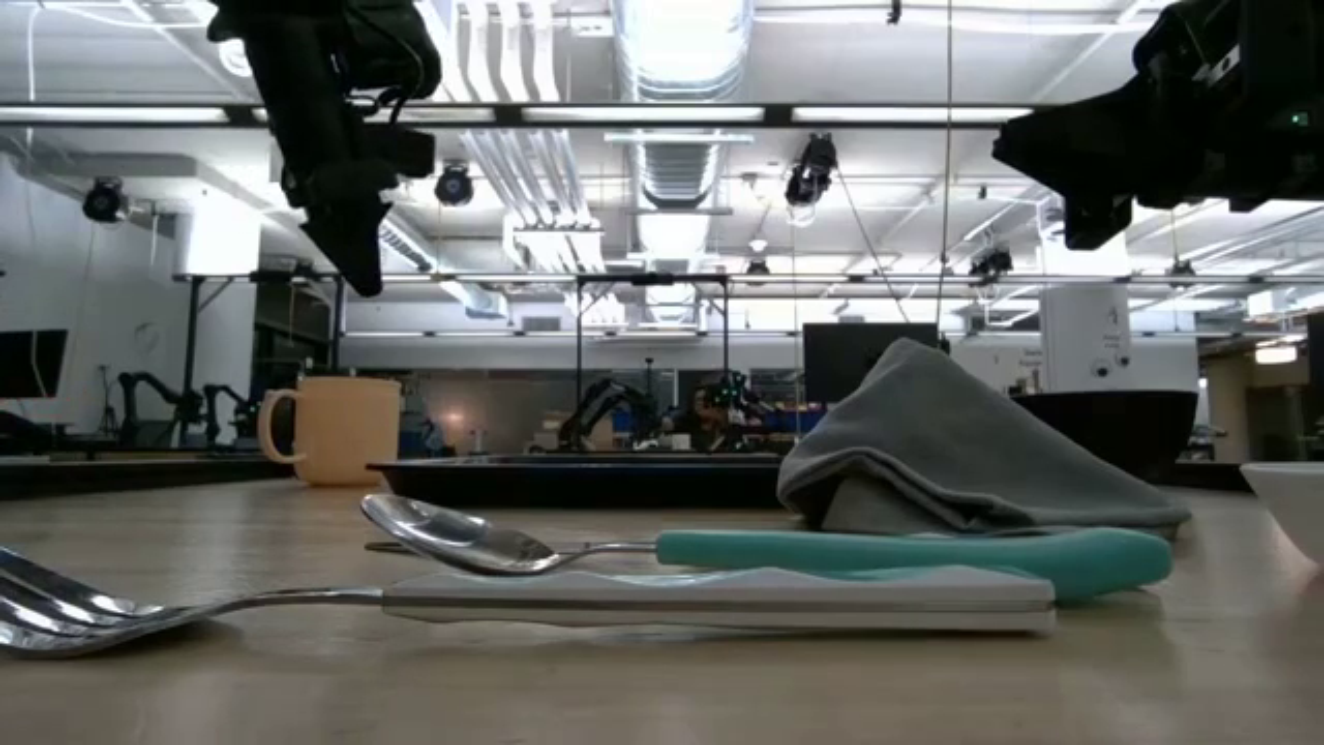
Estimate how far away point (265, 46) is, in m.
0.478
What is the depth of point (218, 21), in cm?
46.4
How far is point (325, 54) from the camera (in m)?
0.503
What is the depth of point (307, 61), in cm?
48.9
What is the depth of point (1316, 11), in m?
0.366
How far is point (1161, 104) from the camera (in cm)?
34.1
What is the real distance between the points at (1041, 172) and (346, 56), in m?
0.493
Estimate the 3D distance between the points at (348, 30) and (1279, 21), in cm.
55.4
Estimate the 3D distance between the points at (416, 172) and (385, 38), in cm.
10.7
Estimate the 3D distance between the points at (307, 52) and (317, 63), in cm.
0.9
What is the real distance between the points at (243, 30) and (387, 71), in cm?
9.7
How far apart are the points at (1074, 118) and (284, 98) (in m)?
0.516
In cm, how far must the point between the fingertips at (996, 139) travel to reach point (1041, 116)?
2.5
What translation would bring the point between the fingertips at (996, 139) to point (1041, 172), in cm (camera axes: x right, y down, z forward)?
2.8, 1.9, 0.2
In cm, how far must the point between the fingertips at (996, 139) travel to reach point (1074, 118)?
4.0
